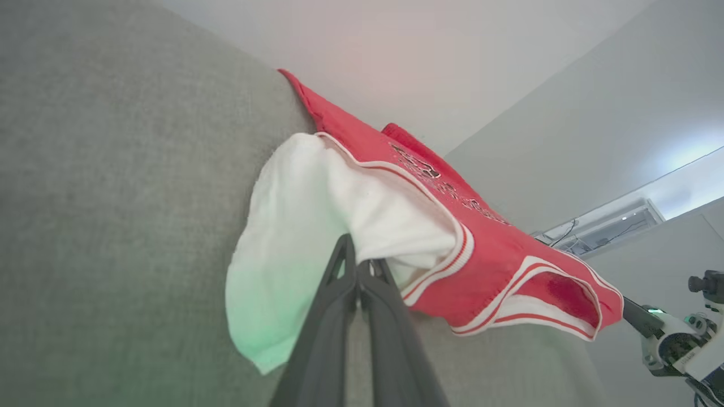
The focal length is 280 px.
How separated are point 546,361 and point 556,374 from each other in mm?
25

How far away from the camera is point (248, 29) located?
1.191 ft

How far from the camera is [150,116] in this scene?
0.177m

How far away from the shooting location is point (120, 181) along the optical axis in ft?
0.472

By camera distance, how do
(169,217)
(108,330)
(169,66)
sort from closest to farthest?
(108,330), (169,217), (169,66)

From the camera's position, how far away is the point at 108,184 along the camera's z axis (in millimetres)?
140

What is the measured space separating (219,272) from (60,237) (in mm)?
69

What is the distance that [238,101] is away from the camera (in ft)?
0.792

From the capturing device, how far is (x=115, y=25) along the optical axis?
0.207m

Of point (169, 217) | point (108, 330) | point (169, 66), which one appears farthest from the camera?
point (169, 66)

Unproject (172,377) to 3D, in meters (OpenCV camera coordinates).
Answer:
(-0.080, 0.078, 0.115)

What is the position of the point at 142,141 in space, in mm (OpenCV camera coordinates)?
(-132, -33, 165)

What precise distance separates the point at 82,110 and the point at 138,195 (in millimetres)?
64

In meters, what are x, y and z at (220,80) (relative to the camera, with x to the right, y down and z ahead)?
(-0.125, -0.102, 0.244)

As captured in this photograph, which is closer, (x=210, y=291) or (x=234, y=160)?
(x=210, y=291)

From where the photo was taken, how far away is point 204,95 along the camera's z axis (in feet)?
0.722

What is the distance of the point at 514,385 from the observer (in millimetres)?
274

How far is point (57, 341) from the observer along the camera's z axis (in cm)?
9.8

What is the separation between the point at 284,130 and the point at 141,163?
0.122m

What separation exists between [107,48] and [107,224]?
145 mm

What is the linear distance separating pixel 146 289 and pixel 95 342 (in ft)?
0.086

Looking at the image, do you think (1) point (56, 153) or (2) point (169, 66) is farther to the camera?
(2) point (169, 66)

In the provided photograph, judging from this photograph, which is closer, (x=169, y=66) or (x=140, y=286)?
(x=140, y=286)
